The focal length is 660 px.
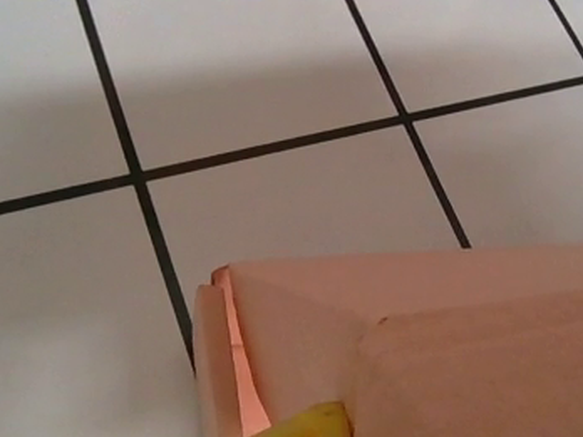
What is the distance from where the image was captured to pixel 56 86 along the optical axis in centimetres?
21.8

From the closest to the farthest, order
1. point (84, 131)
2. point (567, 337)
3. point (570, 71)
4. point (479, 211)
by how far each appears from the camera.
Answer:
1. point (567, 337)
2. point (84, 131)
3. point (479, 211)
4. point (570, 71)

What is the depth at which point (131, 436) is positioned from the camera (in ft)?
0.60

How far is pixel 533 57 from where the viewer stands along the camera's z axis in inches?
10.78

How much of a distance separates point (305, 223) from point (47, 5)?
0.12m

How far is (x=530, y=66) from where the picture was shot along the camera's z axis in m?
0.27

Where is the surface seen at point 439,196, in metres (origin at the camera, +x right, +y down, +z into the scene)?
(0.054, -0.008, 0.236)

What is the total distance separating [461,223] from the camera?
0.23 metres

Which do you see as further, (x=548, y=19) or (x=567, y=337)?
(x=548, y=19)

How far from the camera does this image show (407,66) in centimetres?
25.6

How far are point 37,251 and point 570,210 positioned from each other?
187 mm

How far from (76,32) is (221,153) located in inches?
2.55

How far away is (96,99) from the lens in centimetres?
22.0

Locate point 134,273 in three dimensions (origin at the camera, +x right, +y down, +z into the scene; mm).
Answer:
(-46, 16, 200)

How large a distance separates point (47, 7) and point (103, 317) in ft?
0.36

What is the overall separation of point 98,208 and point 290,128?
70 mm

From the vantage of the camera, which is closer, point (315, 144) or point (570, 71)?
point (315, 144)

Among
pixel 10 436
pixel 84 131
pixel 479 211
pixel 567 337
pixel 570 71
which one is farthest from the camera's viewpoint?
pixel 570 71

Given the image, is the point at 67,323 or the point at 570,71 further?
the point at 570,71

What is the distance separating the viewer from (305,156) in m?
0.23

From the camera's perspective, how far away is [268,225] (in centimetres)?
21.6

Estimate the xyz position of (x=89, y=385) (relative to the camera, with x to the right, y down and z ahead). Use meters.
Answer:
(-0.054, 0.045, 0.185)

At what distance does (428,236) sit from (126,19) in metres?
0.13
